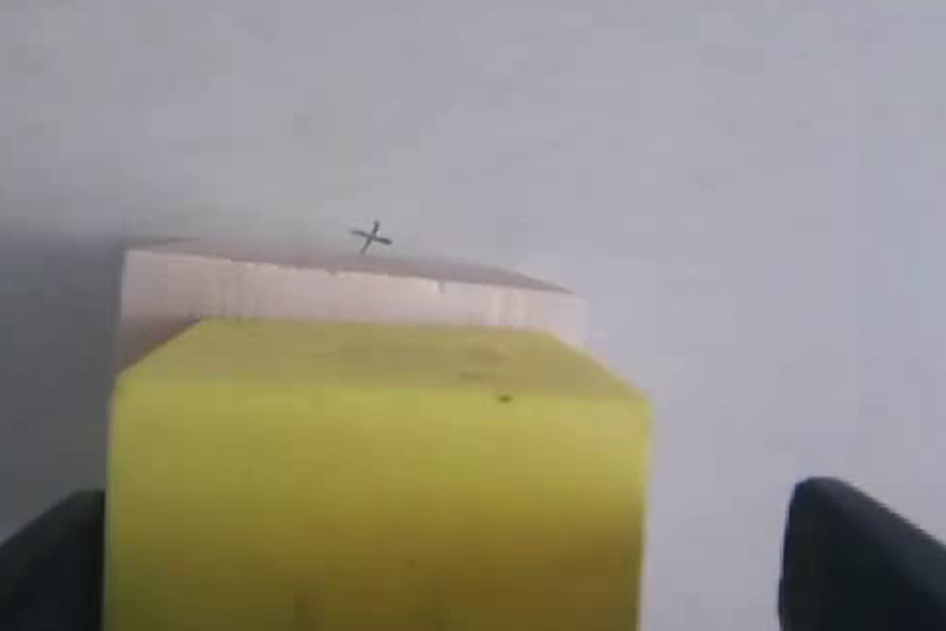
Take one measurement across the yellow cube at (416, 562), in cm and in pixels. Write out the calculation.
True size ≈ 5.7 cm
Endpoints: (105, 556), (640, 567)
Size in the image = √((640 - 105)² + (567 - 556)²) = 535 px
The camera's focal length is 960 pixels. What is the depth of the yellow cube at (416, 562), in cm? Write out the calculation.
Depth = focal length · true size / size in the image = 960 · 5.7 / 535 = 10.2 cm
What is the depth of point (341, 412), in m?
0.11
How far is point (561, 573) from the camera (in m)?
0.11
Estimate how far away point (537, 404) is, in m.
0.11
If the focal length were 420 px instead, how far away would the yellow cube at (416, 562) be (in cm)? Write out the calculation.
Depth = focal length · true size / size in the image = 420 · 5.7 / 535 = 4.5 cm
